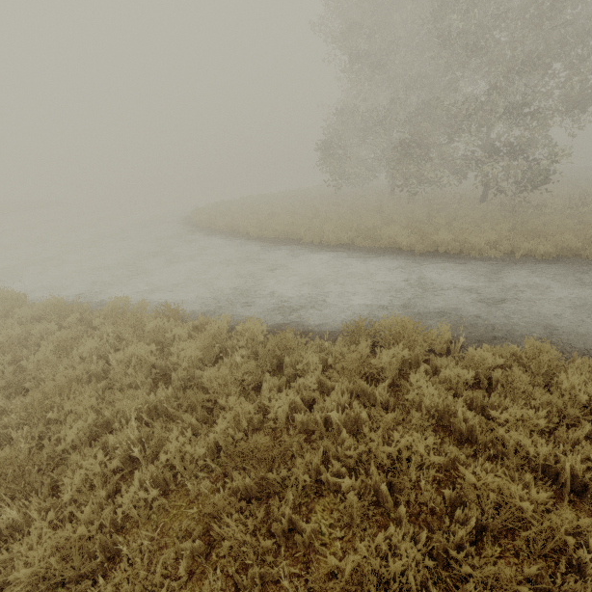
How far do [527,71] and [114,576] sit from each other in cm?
1897

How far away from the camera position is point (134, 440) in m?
3.93

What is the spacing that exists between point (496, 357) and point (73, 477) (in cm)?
582

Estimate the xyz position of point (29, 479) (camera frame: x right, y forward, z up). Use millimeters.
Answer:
(-3005, 3526, -2073)

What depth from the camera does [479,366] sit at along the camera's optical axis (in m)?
4.80

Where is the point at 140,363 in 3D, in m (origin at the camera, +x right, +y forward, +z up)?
(-2.88, 5.76, -1.24)

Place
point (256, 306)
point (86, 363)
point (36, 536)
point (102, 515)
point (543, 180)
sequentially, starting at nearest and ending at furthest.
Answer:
point (36, 536)
point (102, 515)
point (86, 363)
point (256, 306)
point (543, 180)

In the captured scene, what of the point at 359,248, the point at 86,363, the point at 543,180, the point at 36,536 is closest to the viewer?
the point at 36,536

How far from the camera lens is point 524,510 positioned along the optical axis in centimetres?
277

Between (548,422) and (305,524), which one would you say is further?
(548,422)

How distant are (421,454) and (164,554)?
2696 mm

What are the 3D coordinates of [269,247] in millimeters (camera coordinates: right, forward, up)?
(-1182, 13854, 2182)

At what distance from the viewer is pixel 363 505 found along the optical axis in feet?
9.73

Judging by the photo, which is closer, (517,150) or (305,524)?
(305,524)

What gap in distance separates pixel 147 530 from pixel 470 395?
166 inches

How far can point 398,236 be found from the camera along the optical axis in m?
12.3

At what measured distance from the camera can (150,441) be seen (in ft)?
13.2

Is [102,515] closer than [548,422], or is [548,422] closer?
[102,515]

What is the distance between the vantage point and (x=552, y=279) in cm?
855

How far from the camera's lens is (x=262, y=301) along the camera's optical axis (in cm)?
850
